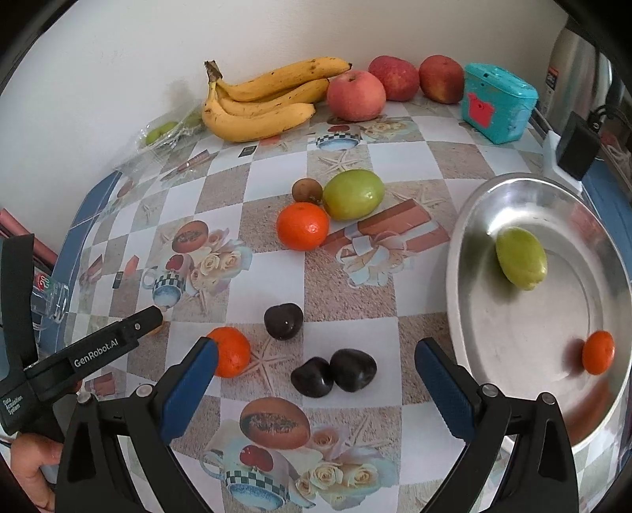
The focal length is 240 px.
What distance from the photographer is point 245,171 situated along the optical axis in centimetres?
25.2

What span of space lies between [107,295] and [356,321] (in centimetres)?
31.9

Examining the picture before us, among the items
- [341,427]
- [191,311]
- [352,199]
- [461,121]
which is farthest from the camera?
[461,121]

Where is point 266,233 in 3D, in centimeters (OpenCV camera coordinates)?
(-4.4, -3.4, 21.1)

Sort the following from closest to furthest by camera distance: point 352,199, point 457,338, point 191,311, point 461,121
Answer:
1. point 457,338
2. point 352,199
3. point 191,311
4. point 461,121

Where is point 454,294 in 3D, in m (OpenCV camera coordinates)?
(0.080, 0.013, 0.123)

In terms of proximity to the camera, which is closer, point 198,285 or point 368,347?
point 368,347

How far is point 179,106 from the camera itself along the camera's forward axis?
0.332m

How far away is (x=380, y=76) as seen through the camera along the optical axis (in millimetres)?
235

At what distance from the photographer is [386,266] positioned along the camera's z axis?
0.173 meters

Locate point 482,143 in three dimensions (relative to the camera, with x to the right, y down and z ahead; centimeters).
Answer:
(19.7, -15.0, 20.4)

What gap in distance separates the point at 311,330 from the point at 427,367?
0.090 meters

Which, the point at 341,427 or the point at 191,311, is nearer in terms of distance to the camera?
the point at 341,427

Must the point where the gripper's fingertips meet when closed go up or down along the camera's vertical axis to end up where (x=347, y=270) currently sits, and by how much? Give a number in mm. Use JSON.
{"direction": "up", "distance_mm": 37}

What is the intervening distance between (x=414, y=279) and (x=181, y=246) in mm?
227

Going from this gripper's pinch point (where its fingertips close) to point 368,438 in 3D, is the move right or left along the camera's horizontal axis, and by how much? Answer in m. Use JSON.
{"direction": "right", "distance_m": 0.033}

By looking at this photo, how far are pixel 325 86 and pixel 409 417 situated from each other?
1.215 feet

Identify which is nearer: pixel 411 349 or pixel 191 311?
pixel 411 349

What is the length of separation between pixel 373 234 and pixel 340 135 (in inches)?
5.50

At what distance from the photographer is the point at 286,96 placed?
262 mm

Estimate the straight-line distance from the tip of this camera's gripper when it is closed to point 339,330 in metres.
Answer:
0.037

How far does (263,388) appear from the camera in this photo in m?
0.156

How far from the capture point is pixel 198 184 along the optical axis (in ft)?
0.878

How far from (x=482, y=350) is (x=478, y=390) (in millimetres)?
88

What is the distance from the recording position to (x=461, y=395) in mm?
64

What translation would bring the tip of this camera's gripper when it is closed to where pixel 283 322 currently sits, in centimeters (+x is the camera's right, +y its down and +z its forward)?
(-2.1, -0.3, 2.4)

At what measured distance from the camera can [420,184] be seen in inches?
7.71
